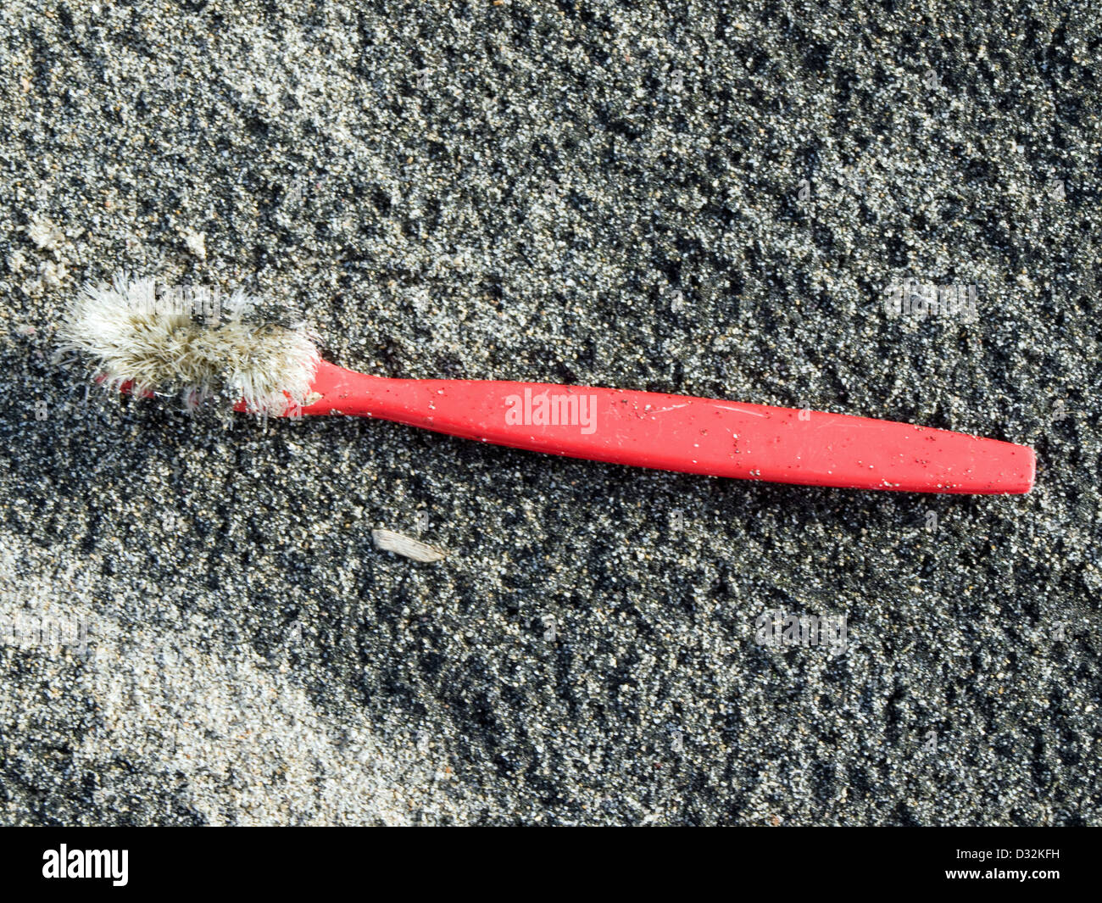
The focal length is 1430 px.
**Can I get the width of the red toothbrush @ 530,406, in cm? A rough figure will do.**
For the red toothbrush @ 530,406, the width is 1 cm.

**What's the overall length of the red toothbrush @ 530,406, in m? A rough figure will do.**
Along its longest axis, the red toothbrush @ 530,406 measures 0.17 m.

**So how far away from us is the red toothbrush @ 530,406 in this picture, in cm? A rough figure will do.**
The red toothbrush @ 530,406 sits 25 cm from the camera.

